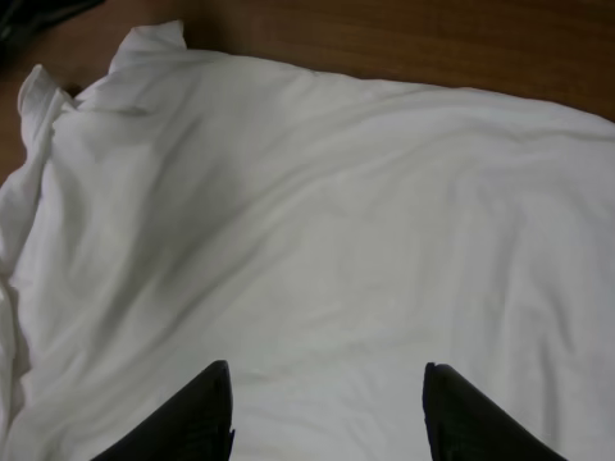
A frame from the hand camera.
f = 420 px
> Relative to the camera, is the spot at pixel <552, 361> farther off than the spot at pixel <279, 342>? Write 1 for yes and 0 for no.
0
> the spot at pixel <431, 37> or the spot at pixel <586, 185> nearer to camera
The spot at pixel <586, 185>.
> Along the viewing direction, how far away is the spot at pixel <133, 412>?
39.6 centimeters.
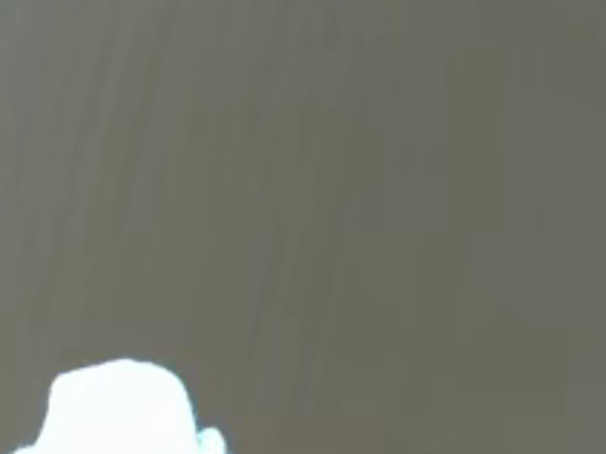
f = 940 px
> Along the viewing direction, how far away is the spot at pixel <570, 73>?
24.5 centimeters.
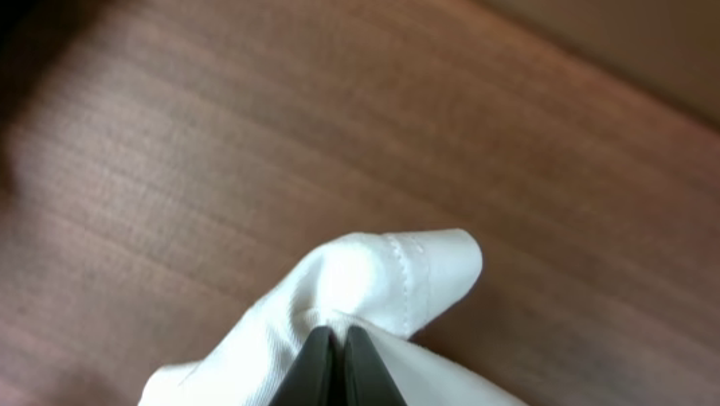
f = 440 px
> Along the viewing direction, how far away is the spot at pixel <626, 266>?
20.1 centimeters.
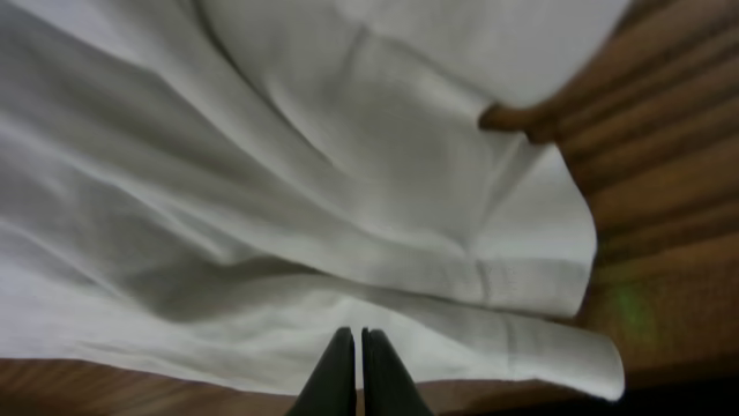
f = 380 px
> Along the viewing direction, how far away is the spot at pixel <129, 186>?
8.7 centimeters.
